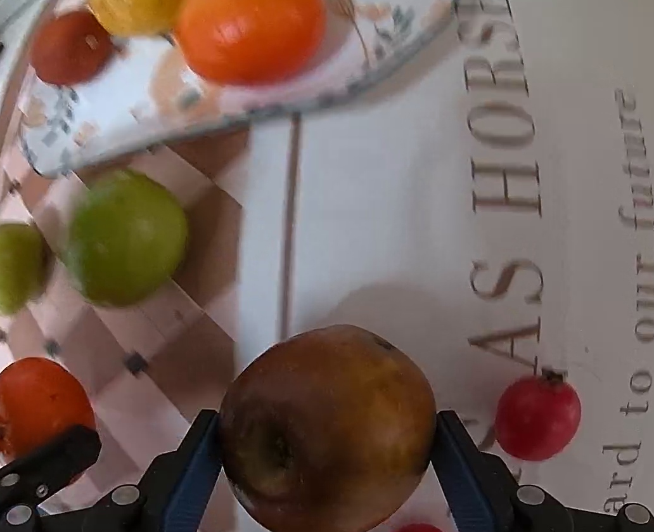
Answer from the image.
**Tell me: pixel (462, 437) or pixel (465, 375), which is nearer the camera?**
pixel (462, 437)

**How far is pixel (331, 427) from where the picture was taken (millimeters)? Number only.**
84

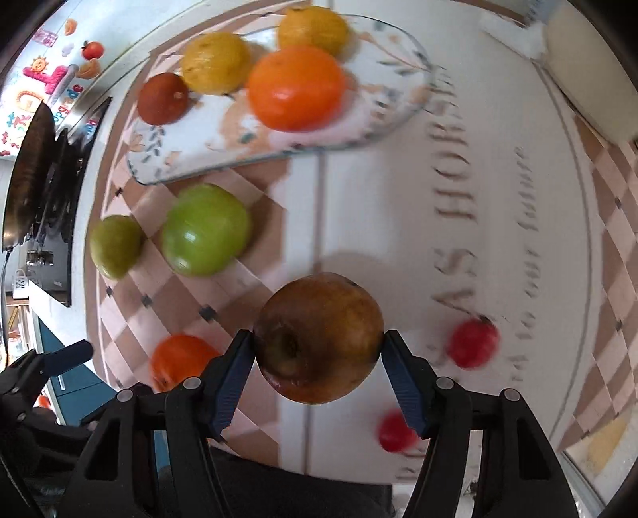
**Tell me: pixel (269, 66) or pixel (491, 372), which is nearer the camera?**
pixel (269, 66)

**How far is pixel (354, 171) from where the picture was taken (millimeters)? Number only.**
149

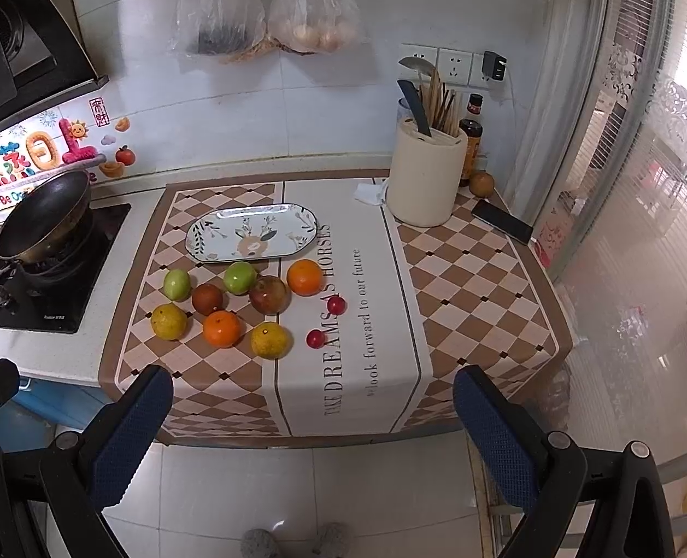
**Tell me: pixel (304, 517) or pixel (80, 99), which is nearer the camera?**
pixel (80, 99)

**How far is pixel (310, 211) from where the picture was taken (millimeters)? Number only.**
696

